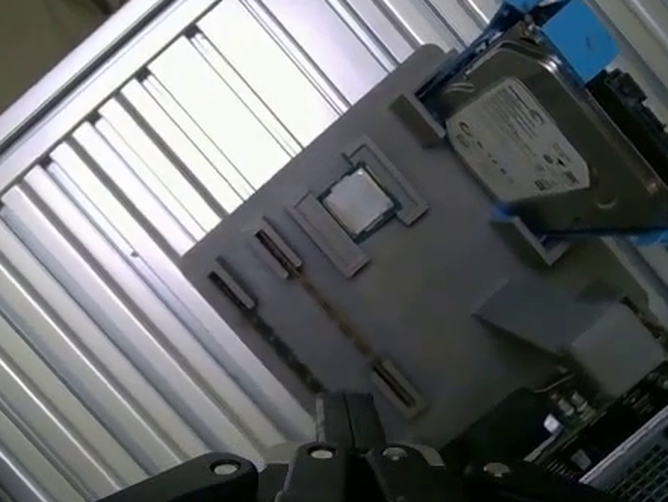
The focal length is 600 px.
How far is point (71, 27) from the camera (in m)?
1.01
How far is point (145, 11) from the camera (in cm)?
35.4
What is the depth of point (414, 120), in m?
0.34
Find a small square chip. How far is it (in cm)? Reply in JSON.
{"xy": [355, 198], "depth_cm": 35.1}
